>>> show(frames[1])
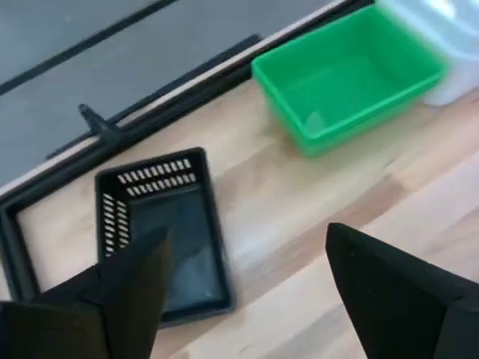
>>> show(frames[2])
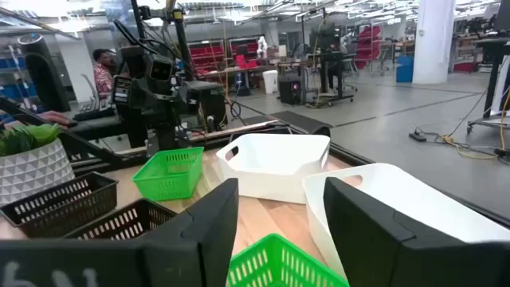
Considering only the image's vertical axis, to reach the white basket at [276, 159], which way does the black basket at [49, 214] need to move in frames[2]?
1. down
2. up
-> 2. up
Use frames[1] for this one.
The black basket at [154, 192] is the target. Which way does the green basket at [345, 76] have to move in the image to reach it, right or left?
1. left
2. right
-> 1. left
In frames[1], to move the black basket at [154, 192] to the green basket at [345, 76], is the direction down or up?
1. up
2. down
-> 1. up
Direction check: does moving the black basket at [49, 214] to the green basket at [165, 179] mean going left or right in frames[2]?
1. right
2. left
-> 1. right
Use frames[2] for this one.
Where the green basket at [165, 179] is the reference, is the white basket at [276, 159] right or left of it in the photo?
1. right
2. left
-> 1. right
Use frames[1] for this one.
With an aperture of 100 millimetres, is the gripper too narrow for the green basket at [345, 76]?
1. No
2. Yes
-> 2. Yes
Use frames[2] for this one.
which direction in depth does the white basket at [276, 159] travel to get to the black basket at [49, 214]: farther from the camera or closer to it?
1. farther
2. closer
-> 2. closer
